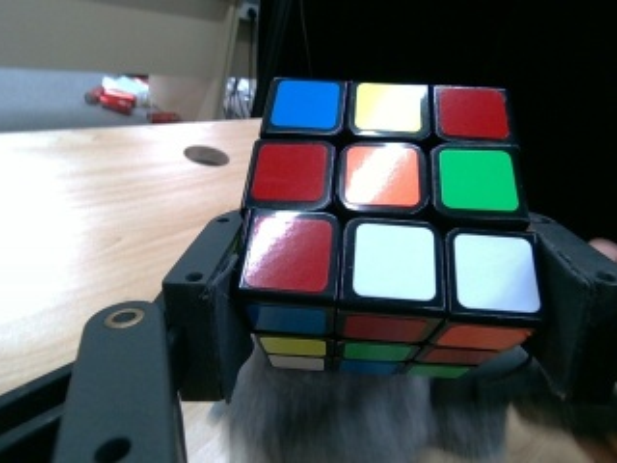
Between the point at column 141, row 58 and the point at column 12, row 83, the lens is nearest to the point at column 141, row 58.
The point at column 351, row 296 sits 0.08 m from the camera.
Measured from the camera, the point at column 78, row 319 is 0.25 m away.
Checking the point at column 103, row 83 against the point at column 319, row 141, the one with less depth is the point at column 319, row 141.
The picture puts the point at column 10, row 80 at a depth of 1.97 m.
